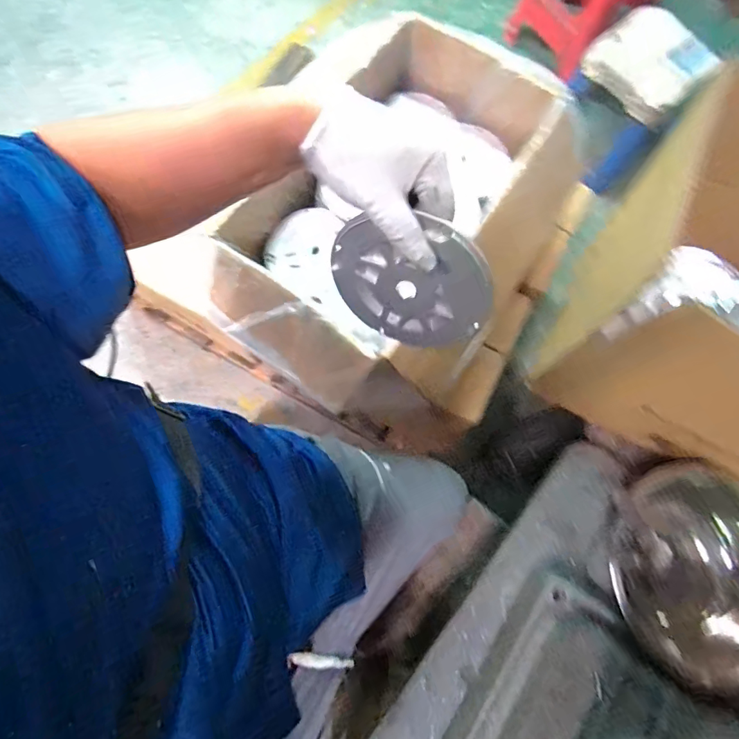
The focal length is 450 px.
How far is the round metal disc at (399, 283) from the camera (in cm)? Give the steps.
Opposite edges: (332, 277), (491, 277)
Real span ≈ 13.3 cm
Span in pixels = 491 - 332 = 159 px
Distance = focal length × real span / span in pixels = 450 × 13.3 / 159 = 37.6 cm
